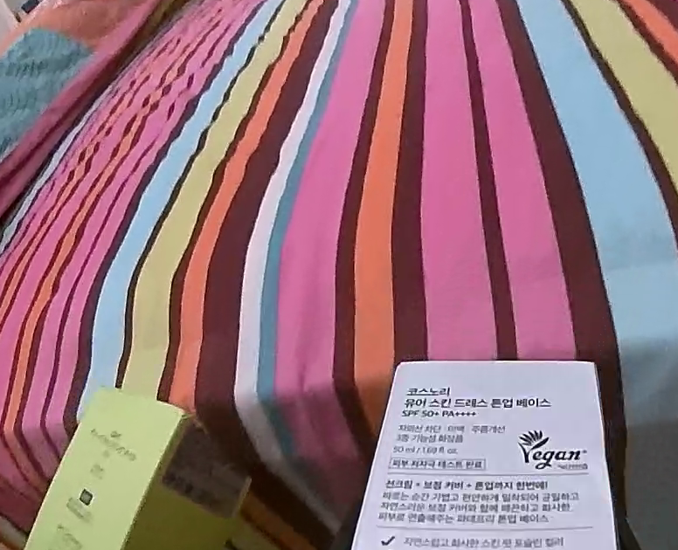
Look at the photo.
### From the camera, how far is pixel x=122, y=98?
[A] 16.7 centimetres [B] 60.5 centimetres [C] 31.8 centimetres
[B]

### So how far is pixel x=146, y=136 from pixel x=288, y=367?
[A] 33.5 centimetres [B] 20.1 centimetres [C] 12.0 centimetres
[A]

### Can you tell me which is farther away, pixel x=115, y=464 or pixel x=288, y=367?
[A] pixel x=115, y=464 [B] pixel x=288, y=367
[B]

